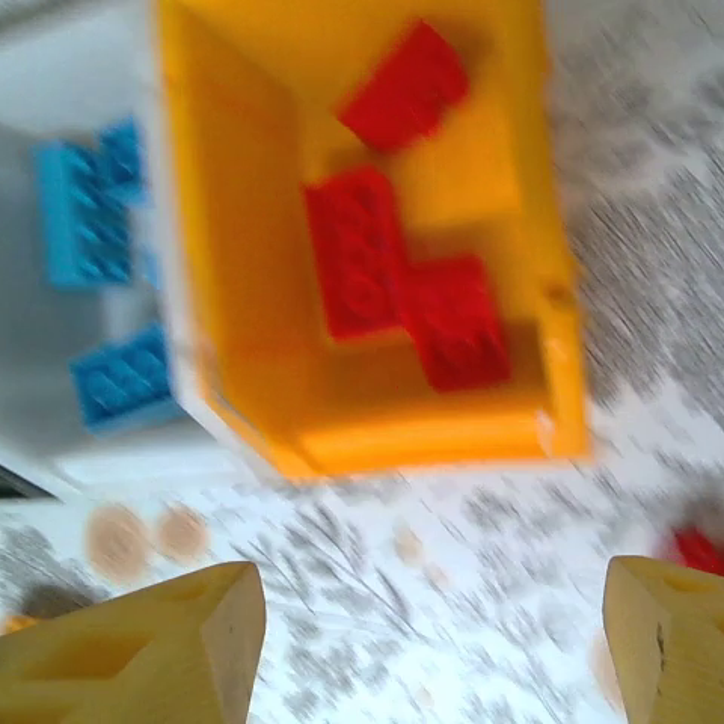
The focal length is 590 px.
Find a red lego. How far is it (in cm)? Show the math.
Pixel: (420, 79)
Endpoints: (368, 144), (450, 47)
Span in the image = sqrt((450 - 368)^2 + (144 - 47)^2) = 127 px
Physical span: about 4.8 cm
Distance = focal length * physical span / span in the image = 590 * 4.8 / 127 = 22.3 cm
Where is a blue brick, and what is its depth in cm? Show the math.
Pixel: (122, 380)
Endpoints: (115, 344), (135, 427)
Span in the image = sqrt((135 - 115)^2 + (427 - 344)^2) = 85 px
Physical span: about 3.5 cm
Distance = focal length * physical span / span in the image = 590 * 3.5 / 85 = 24.3 cm
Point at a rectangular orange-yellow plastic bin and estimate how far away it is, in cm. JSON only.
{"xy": [260, 71], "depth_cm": 23.3}
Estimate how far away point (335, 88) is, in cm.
25.4
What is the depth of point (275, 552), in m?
0.279
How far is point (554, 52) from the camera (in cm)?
23.3
